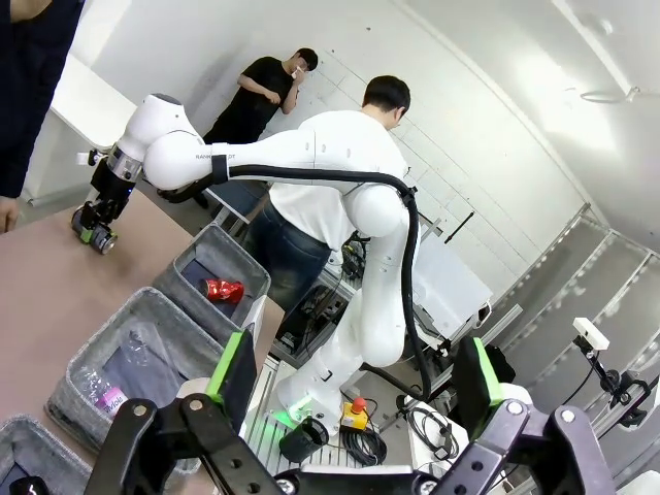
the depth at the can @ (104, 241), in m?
about 0.702m
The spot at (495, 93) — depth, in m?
about 3.213m
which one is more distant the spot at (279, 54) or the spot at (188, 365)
the spot at (279, 54)
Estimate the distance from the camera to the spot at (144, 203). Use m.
about 0.995m
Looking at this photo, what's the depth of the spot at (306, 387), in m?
about 0.932m
